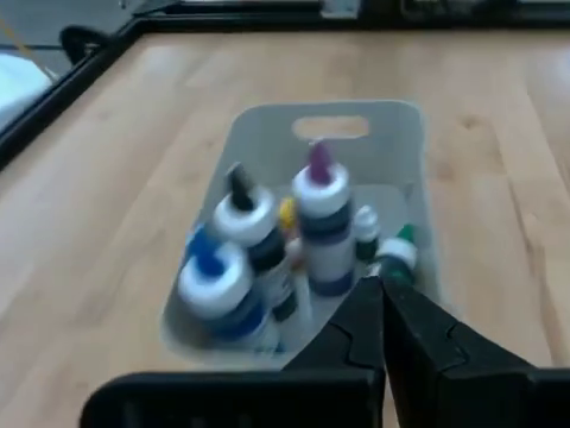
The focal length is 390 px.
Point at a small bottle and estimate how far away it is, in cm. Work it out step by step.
Location: (220, 296)
Edge pixels: (190, 311), (252, 284)
Apparent span = sqrt((252 - 190)^2 + (311 - 284)^2) = 68 px
Actual span ≈ 2.9 cm
Distance = focal length * actual span / apparent span = 390 * 2.9 / 68 = 16.6 cm
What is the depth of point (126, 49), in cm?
55.0
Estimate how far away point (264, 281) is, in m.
0.21
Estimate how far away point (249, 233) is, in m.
0.19
